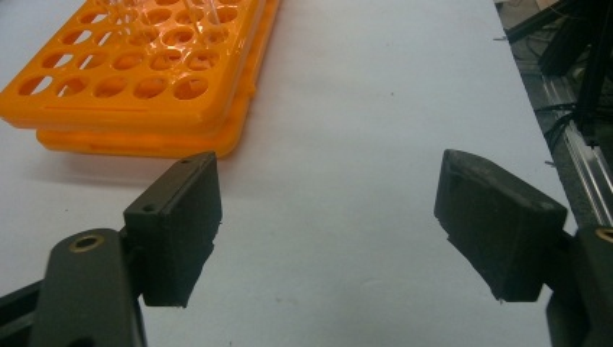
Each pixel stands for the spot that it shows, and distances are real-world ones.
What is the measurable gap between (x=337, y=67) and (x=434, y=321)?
183 millimetres

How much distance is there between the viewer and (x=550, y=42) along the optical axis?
121.8cm

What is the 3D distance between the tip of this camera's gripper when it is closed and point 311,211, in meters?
0.062

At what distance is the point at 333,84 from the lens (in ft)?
0.755

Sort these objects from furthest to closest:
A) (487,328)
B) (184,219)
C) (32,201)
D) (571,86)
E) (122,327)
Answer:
(571,86)
(32,201)
(487,328)
(184,219)
(122,327)

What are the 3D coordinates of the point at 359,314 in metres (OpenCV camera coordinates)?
(0.024, 0.064, 0.141)

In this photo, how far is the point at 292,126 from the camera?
20.8 centimetres

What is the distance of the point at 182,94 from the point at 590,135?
1.355 metres

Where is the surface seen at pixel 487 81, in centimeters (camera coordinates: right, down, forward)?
(12.7, -6.4, 21.9)

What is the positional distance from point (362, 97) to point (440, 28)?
10.7cm

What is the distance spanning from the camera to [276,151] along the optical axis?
0.197 metres

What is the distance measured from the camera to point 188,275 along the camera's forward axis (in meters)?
0.077

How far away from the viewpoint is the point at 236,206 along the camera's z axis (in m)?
0.176

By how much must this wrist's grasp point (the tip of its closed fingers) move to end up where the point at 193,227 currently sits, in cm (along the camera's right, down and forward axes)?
(-3.8, 0.7, -3.2)

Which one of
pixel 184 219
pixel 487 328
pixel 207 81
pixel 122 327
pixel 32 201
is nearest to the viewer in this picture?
pixel 122 327

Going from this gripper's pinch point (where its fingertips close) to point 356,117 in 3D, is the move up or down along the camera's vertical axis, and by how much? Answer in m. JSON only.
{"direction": "up", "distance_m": 0.044}

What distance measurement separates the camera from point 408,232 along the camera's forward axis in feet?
0.531

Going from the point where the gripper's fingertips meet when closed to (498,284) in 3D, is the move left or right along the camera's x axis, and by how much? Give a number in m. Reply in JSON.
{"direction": "right", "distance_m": 0.037}

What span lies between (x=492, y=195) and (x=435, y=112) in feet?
0.475

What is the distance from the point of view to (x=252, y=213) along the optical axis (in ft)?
0.568

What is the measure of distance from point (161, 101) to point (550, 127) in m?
1.343

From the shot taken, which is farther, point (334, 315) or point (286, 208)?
point (286, 208)

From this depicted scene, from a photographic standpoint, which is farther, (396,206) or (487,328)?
(396,206)

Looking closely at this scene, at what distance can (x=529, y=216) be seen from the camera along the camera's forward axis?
0.218 feet

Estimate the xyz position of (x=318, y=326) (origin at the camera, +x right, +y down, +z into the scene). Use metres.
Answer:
(0.006, 0.068, 0.139)

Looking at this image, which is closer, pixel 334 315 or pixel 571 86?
pixel 334 315

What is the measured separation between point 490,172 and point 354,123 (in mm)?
131
